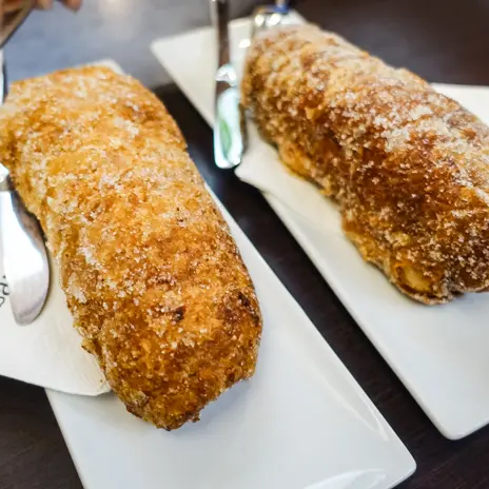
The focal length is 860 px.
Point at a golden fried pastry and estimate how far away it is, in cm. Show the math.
Pixel: (131, 238)
Edge pixels: (52, 74), (210, 399)
Size in pixels = √((210 − 52)² + (399 − 74)²) = 361 px
True size ≈ 14.0 cm
Depth = focal length × true size / size in pixels = 860 × 14.0 / 361 = 33.4 cm
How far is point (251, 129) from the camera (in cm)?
43.2
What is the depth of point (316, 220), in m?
0.391
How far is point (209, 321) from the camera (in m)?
0.311
